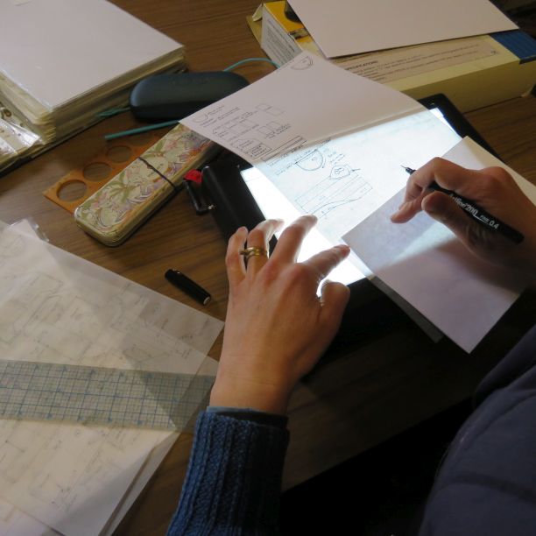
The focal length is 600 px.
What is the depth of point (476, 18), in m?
0.77
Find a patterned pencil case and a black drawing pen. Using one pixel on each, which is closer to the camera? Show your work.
Patterned pencil case: at (143, 186), depth ≈ 61.7 cm
Black drawing pen: at (476, 212), depth ≈ 54.4 cm
Depths: 54.4 < 61.7
Answer: black drawing pen
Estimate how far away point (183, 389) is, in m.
0.53
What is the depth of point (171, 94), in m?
0.67
